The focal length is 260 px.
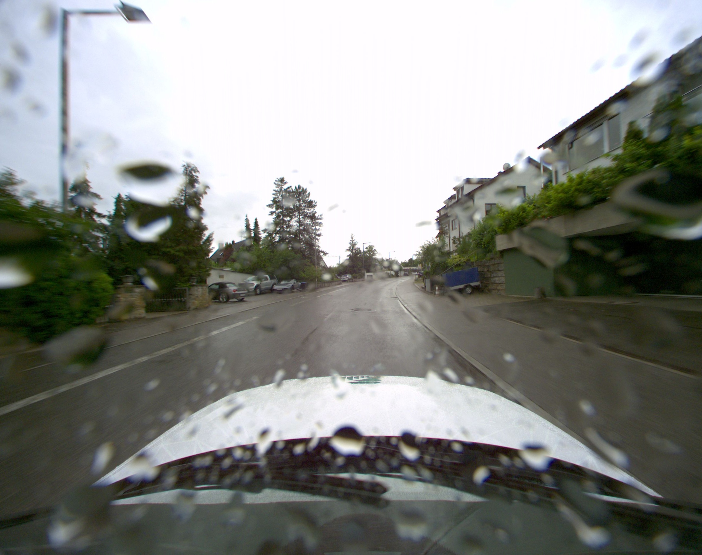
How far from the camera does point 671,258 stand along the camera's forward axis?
9.34 meters

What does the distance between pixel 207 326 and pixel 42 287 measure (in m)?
3.81

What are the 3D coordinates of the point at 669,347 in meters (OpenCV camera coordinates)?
(5.29, 1.18, 4.43)

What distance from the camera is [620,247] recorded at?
35.9 ft

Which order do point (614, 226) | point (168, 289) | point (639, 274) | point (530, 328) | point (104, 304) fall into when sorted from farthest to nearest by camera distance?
1. point (168, 289)
2. point (639, 274)
3. point (614, 226)
4. point (104, 304)
5. point (530, 328)

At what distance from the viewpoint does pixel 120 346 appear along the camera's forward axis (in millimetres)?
5936

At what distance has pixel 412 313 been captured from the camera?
35.1 ft

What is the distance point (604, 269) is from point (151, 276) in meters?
21.3

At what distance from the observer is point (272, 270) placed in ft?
94.4

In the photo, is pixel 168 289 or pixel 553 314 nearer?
pixel 553 314

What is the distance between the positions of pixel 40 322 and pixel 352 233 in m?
55.7

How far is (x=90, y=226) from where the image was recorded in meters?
5.32

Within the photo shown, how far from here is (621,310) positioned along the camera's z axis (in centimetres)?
744

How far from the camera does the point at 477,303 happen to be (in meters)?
12.2

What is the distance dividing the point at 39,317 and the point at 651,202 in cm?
1517

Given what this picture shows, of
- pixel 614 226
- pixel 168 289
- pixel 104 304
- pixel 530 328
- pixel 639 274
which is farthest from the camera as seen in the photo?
pixel 168 289

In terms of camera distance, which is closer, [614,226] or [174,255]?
[614,226]

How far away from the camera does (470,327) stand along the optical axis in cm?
738

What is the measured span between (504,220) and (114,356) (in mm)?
15090

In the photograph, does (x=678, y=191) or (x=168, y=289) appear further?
(x=168, y=289)

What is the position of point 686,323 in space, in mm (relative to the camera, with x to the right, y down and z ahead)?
(6908, 990, 5480)

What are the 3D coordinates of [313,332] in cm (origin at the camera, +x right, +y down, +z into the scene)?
(-121, 158, 744)

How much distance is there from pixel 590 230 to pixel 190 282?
1768 cm
